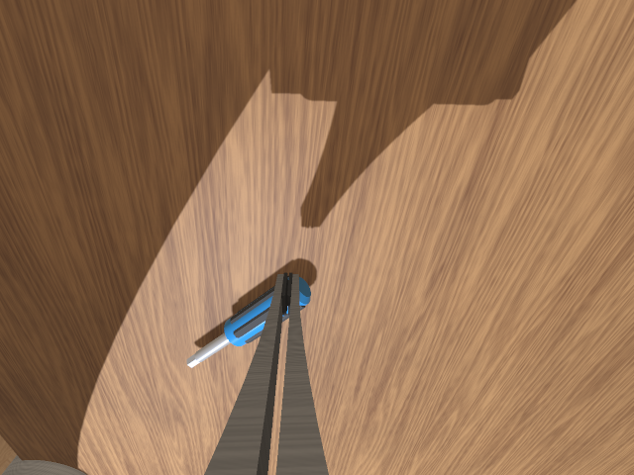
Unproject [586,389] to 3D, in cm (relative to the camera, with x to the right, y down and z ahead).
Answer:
(22.4, 12.6, 23.9)

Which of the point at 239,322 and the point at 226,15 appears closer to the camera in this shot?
the point at 226,15

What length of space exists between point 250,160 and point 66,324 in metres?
0.182

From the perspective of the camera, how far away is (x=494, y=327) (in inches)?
7.99

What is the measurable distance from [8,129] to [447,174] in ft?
0.705

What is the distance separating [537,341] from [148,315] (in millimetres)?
278

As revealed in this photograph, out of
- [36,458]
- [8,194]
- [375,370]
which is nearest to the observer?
[8,194]

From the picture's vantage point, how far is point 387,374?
23.0 centimetres

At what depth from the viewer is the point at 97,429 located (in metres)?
0.272

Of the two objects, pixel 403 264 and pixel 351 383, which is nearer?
pixel 403 264

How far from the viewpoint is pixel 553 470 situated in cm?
31.3

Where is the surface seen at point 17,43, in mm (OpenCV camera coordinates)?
(-125, -81, 120)

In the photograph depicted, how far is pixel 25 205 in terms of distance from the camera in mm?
157

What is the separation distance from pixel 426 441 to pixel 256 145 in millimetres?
314

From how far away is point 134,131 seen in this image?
138 mm

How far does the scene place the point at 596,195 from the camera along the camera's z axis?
0.504ft

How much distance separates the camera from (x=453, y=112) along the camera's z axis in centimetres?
13.3
